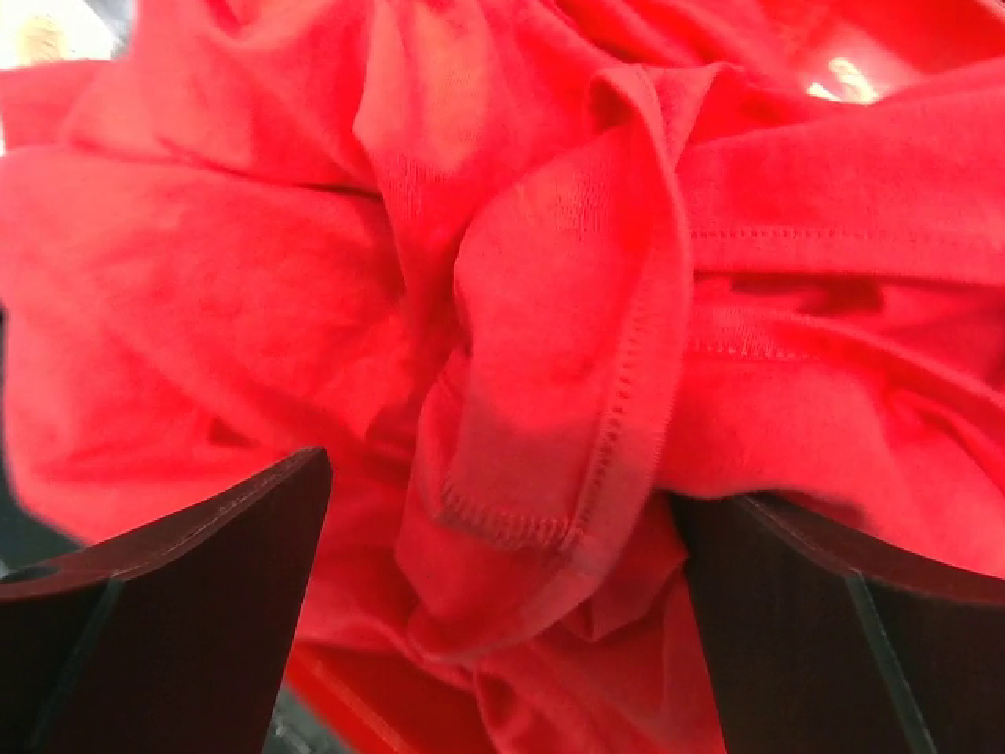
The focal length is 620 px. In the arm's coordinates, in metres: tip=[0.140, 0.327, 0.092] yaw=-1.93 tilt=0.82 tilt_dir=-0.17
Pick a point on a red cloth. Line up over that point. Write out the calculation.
Red cloth: pixel (319, 247)
Going straight down, the gripper lands at: (497, 463)
Gap right in the image: about -0.049 m
Gap up in the image: about 0.054 m
Image right, in the arm's axes = (cos(yaw), sin(yaw)) = (cos(-1.93), sin(-1.93)) = (-0.352, -0.936)
Image up, in the arm's axes = (-sin(yaw), cos(yaw)) = (0.936, -0.352)
Move = gap right * image right + gap up * image up = -0.049 * (-0.352, -0.936) + 0.054 * (0.936, -0.352) = (0.068, 0.027) m
Target = tip + move = (0.140, 0.327) + (0.068, 0.027) = (0.208, 0.354) m
Distance to move = sqrt(0.068^2 + 0.027^2) = 0.073 m
Lined up before moving (within 0.02 m)? 0.073 >= 0.02, so no
